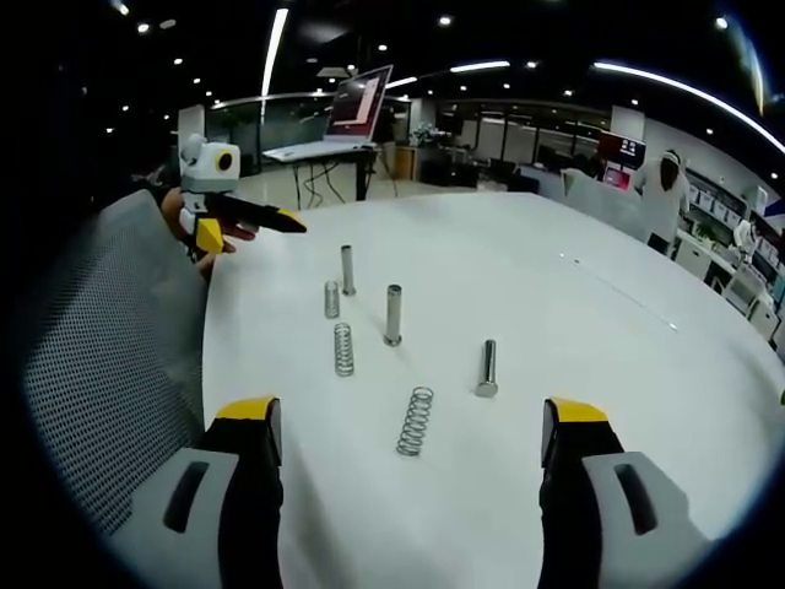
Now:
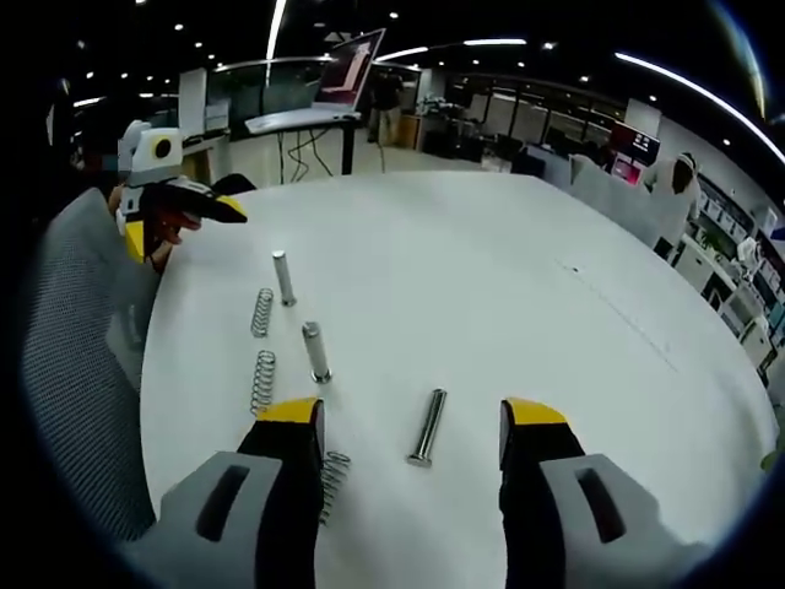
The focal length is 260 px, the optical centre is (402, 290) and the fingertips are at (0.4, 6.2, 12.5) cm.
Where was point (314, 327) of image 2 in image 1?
[397, 287]
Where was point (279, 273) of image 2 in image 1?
[343, 263]
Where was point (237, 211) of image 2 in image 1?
[297, 222]
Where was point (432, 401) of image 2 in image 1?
[486, 348]
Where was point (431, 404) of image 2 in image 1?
[486, 350]
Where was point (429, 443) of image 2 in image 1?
[493, 374]
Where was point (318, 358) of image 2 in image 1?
[395, 320]
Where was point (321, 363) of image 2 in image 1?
[396, 326]
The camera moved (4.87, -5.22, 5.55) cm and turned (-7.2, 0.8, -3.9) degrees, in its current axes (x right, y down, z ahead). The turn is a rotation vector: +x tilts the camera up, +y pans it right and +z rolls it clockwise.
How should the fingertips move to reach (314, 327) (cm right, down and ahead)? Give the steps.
In image 1: (397, 287)
Lens distortion: small
Without the rotation = (397, 287) rotated by (7.2, -0.8, 3.9) degrees = (395, 254)
Shift in x = 395 - 314 = 81 px
Pixels from centre = 395 - 402 = -7 px
Depth = (focal length * move right - pixels from centre * move ahead) / shift = (260 * 4.87 - (-7) * 5.55) / 81 = (1266.2 - (-38.85)) / 81 = 1305.05 / 81 = 16.1 cm
Right of the camera ~ -5.7 cm
Down from the camera ~ 2.4 cm
From the fingertips = (right, down, depth) - fingertips = (-5.7, 2.4, 16.1) - (0.4, 6.2, 12.5) = (-6.1, -3.8, 3.6) cm
Would the fingertips close on that exact spot? no
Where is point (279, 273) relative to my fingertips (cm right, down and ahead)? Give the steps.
In image 1: (343, 263)
Lens distortion: too large to triangulate
Depth ~ 21.7 cm
Right of the camera ~ -11.2 cm
Down from the camera ~ -1.6 cm
From the fingertips = (right, down, depth) - fingertips = (-11.2, -1.6, 21.7) - (0.4, 6.2, 12.5) = (-11.6, -7.8, 9.2) cm
Would the fingertips close on that exact spot? no
